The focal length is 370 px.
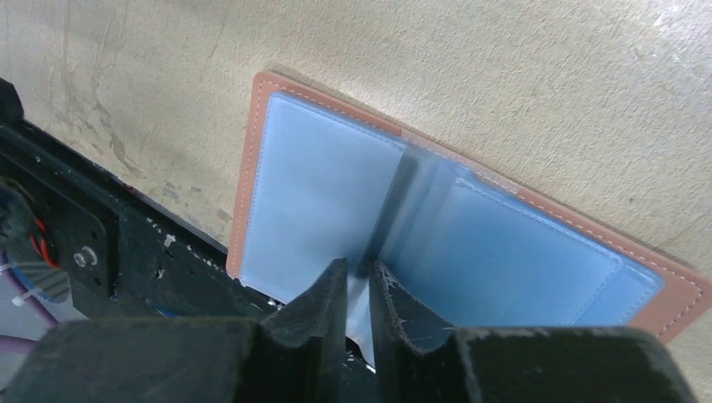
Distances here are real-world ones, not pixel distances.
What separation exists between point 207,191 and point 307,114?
0.254ft

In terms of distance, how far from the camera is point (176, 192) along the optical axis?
0.189m

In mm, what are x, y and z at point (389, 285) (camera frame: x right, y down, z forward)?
(8, 23, 109)

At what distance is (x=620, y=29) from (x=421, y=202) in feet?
0.237

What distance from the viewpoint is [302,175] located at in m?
0.141

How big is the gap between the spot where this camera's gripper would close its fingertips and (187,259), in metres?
0.110

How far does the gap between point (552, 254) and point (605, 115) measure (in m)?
0.044

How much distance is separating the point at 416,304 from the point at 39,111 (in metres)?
0.249

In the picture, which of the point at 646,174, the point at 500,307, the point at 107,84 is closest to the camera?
the point at 646,174

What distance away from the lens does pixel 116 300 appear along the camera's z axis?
248 millimetres

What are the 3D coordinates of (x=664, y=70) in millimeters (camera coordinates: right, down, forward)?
(77, -35, 92)

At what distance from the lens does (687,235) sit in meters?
0.104

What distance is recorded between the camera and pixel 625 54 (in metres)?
0.094

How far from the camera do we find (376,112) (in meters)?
0.128

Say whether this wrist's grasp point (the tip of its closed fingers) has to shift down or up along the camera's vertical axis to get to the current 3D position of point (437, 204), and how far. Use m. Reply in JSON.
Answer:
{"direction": "up", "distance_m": 0.027}

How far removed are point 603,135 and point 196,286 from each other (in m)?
0.207

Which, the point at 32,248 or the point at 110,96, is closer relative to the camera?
the point at 110,96

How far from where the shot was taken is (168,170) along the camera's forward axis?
0.185 m

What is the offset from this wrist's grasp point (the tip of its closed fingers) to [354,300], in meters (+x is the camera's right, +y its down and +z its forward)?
(-0.002, 0.013, 0.006)

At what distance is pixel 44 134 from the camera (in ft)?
0.734

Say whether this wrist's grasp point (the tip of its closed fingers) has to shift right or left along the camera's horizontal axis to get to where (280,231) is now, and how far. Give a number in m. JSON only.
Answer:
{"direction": "left", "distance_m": 0.034}

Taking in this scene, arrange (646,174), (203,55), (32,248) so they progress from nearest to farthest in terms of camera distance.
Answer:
1. (646,174)
2. (203,55)
3. (32,248)

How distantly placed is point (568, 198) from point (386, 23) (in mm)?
79

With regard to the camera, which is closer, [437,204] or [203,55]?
[437,204]

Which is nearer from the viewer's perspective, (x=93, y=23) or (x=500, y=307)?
(x=500, y=307)

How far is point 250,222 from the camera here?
0.531ft

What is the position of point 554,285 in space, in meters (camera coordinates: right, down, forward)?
(0.062, 0.026, 0.118)
